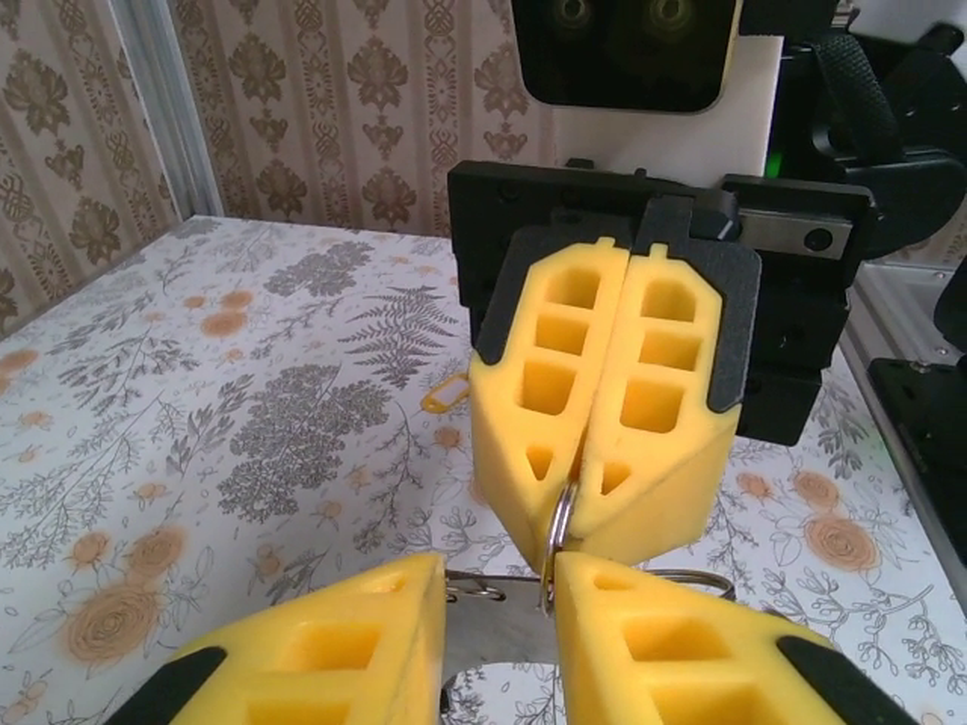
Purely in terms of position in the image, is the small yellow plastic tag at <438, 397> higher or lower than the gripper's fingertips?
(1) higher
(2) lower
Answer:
1
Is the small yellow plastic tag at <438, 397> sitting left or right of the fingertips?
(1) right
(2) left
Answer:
2
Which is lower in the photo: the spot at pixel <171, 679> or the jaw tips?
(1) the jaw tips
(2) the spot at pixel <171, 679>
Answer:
2
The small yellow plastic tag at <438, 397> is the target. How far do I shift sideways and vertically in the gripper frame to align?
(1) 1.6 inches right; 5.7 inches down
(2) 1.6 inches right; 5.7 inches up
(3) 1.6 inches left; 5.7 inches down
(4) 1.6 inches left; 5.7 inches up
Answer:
3
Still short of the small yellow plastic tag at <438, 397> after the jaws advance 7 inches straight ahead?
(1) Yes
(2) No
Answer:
1
